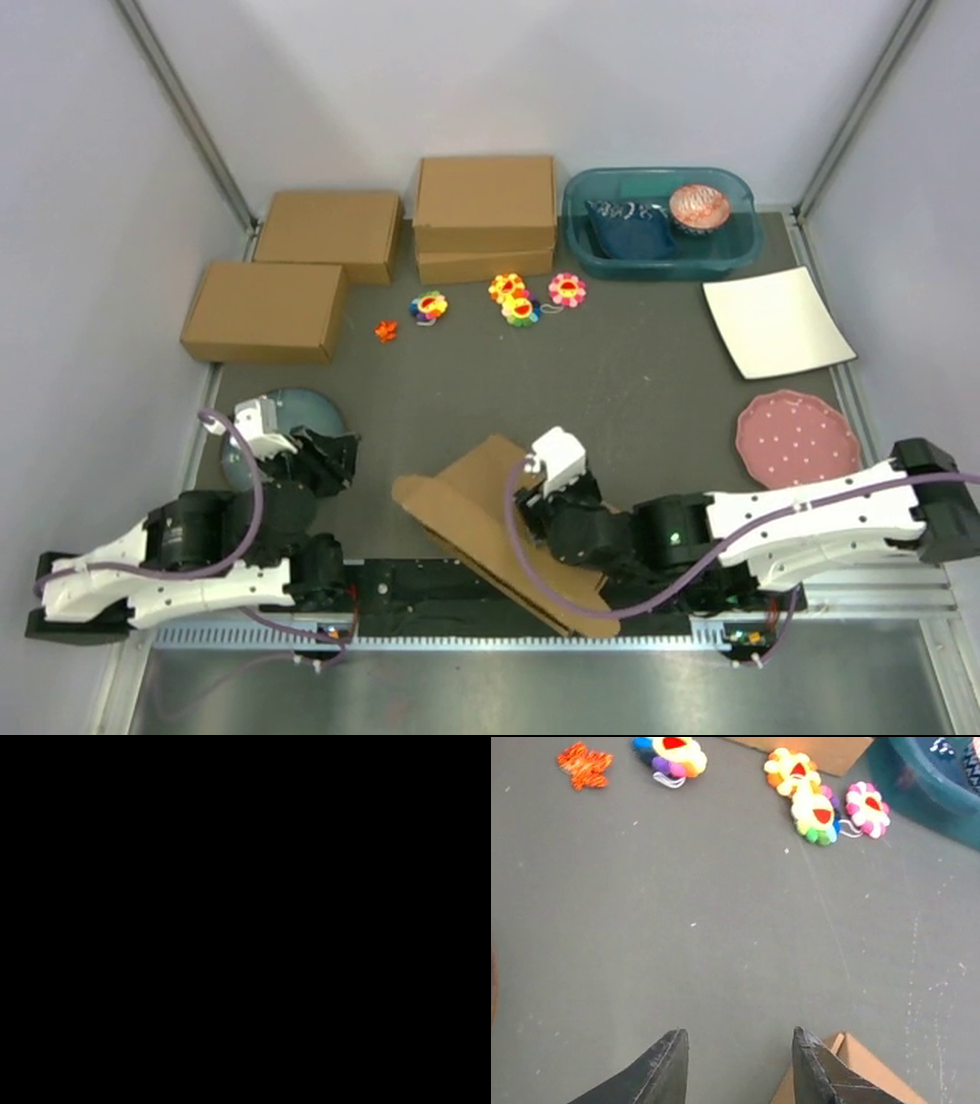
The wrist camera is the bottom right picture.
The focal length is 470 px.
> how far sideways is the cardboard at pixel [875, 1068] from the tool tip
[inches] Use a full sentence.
The TCP must translate sideways to align with the cardboard at pixel [875, 1068], by 4.3 in right.
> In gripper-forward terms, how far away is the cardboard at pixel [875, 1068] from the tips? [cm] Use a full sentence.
The forward offset of the cardboard at pixel [875, 1068] from the gripper's fingertips along the approach axis is 10.9 cm.
